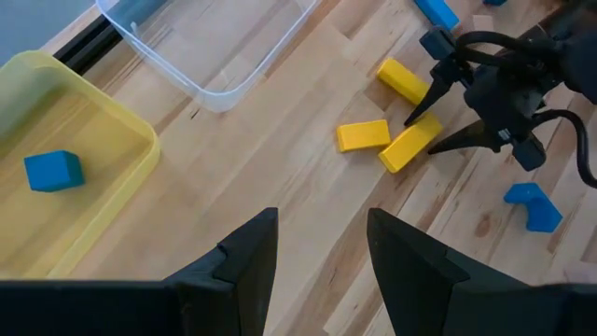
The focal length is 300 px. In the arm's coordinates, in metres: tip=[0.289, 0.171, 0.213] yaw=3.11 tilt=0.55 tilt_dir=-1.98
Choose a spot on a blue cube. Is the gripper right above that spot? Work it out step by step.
Blue cube: pixel (53, 171)
Spot straight below the gripper: (264, 220)
Error right in the picture ≈ -0.186 m
Error up in the picture ≈ 0.042 m
Picture right, in the arm's axes = (cos(yaw), sin(yaw)) = (cos(3.11), sin(3.11)) = (-1.000, 0.032)
Picture up, in the arm's axes = (-sin(yaw), cos(yaw)) = (-0.032, -1.000)
Move = error right × picture right + error up × picture up = -0.186 × (-1.000, 0.032) + 0.042 × (-0.032, -1.000) = (0.185, -0.048) m
Goal = tip + move = (0.289, 0.171) + (0.185, -0.048) = (0.474, 0.123) m
Distance to move = √(0.185² + (-0.048)²) = 0.191 m
Lined up (within 0.02 m)? 0.191 ≥ 0.02, so no
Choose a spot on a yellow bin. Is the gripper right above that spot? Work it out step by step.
Yellow bin: pixel (103, 140)
Spot straight below the gripper: (264, 220)
Error right in the picture ≈ -0.163 m
Error up in the picture ≈ 0.079 m
Picture right, in the arm's axes = (cos(yaw), sin(yaw)) = (cos(3.11), sin(3.11)) = (-1.000, 0.032)
Picture up, in the arm's axes = (-sin(yaw), cos(yaw)) = (-0.032, -1.000)
Move = error right × picture right + error up × picture up = -0.163 × (-1.000, 0.032) + 0.079 × (-0.032, -1.000) = (0.160, -0.084) m
Goal = tip + move = (0.289, 0.171) + (0.160, -0.084) = (0.449, 0.087) m
Distance to move = √(0.160² + (-0.084)²) = 0.181 m
Lined up (within 0.02 m)? 0.181 ≥ 0.02, so no
